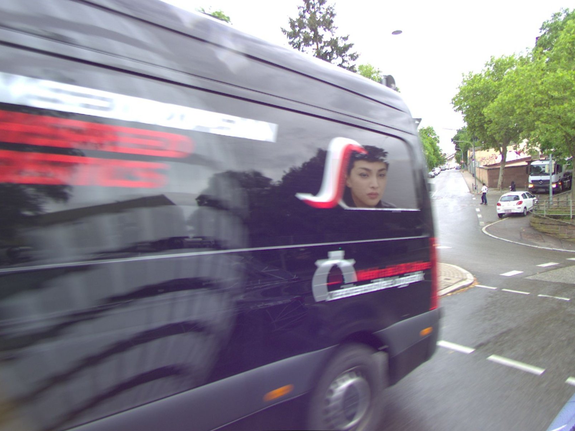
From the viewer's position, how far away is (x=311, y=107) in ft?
7.11

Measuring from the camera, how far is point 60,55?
1413 millimetres

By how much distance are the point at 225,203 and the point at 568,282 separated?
9.05 m

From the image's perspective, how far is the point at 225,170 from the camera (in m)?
1.77

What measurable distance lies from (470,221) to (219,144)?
23.4 m

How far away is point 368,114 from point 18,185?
6.44 feet

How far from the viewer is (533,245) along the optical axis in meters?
15.9

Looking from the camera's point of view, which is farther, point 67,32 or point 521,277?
point 521,277

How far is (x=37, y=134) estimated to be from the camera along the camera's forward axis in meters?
1.35

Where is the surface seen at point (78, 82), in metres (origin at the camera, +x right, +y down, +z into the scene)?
(-0.82, -0.50, 1.44)

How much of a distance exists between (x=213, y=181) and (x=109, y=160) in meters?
0.43

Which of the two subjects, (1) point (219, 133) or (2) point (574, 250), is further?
(2) point (574, 250)

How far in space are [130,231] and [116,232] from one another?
0.17 feet

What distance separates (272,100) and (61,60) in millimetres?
984

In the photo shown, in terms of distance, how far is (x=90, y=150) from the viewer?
1432mm

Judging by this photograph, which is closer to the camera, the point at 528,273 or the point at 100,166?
the point at 100,166

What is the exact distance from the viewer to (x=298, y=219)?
1.99 meters

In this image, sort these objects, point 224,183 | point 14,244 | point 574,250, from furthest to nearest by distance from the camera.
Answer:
1. point 574,250
2. point 224,183
3. point 14,244

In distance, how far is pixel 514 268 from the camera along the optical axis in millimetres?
9502

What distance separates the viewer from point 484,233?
18.8m

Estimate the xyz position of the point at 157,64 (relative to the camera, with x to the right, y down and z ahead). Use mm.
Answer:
(-587, -662, 1644)

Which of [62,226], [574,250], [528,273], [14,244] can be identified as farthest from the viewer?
[574,250]

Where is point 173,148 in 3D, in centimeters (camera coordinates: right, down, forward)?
(-49, -28, 157)
